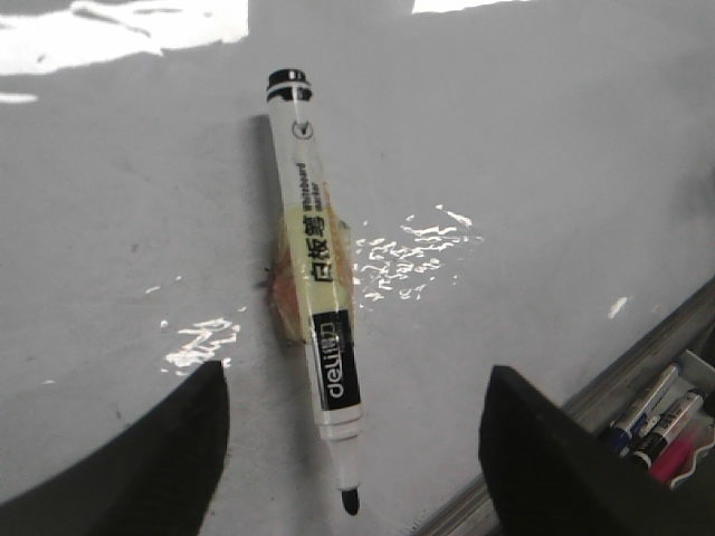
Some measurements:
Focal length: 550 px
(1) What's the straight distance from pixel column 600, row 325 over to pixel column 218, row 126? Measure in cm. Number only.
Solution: 20.7
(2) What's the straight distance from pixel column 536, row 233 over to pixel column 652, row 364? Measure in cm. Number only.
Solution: 10.0
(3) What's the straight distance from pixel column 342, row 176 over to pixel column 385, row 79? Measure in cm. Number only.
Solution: 5.0
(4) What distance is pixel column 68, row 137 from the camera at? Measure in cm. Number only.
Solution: 15.9
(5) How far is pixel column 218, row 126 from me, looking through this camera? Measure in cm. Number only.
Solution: 18.3
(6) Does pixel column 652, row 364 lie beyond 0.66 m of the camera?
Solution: No
